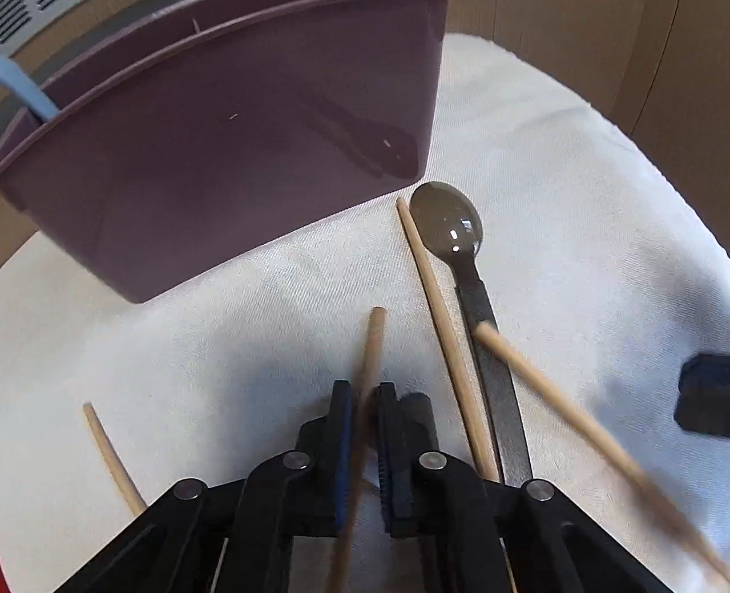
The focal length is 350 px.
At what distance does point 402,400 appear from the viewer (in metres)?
0.124

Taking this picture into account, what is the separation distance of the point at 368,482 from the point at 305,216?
0.118 m

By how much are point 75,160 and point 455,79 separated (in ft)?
0.796

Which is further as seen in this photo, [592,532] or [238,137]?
[238,137]

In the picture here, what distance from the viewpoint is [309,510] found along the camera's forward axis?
0.215 ft

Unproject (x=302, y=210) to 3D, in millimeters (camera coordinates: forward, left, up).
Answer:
(155, 29, 39)

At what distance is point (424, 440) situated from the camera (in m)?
0.089

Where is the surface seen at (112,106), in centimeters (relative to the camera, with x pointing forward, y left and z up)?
(7.3, 7.5, 5.7)

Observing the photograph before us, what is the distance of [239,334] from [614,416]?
0.164 m

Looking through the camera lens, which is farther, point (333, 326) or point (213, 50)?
point (333, 326)

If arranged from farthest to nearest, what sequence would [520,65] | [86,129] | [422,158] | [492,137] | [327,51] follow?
[520,65] → [492,137] → [422,158] → [327,51] → [86,129]

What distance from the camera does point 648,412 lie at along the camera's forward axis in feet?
0.362

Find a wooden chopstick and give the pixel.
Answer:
(369,363)

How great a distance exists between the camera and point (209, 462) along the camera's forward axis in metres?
0.118

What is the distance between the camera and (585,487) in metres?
0.102

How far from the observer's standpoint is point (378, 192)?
0.169 m

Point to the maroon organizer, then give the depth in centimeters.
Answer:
(224, 140), 10.6 centimeters

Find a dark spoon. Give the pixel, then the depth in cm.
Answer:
(448, 230), 15.7 cm

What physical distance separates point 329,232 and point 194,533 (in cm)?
13.6

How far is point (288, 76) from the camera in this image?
0.317 ft
